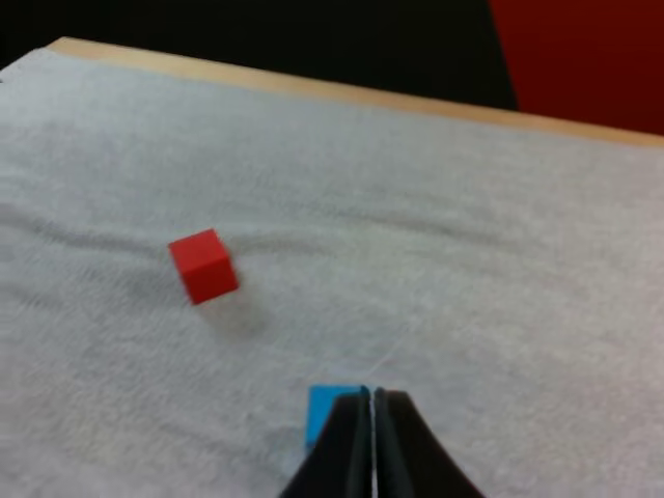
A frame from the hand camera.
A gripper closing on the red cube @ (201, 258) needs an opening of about 0.040 meters.
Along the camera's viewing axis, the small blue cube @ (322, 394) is 0.402 meters out.
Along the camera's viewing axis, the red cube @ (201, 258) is 0.490 meters out.
